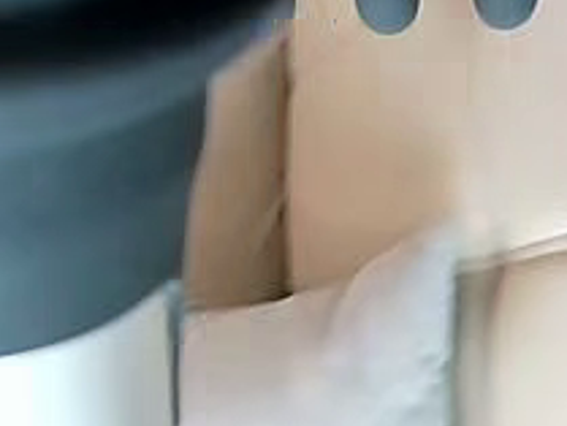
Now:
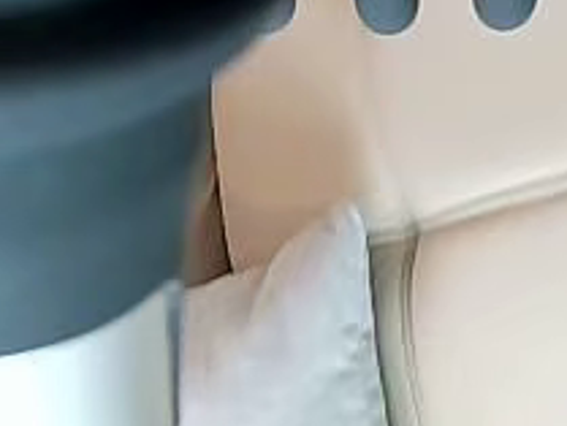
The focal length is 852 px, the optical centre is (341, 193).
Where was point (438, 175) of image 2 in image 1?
[534, 206]
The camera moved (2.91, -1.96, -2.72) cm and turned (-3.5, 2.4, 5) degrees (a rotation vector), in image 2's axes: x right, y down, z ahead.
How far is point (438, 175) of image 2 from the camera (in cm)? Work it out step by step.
Same point in image 1: (534, 206)
Lens distortion: small
Without the rotation = (534, 206) rotated by (3.5, -2.4, -5) degrees = (495, 139)
Parallax in x = 495 − 438 = 57 px
Pixels from centre = 495 − 341 = 154 px
Depth = (focal length × move right − pixels from centre × move ahead) ÷ parallax = (852 × 2.91 − 154 × (-2.72)) ÷ 57 = (2479.32 − (-418.88)) ÷ 57 = 2898.2 ÷ 57 = 50.8 cm
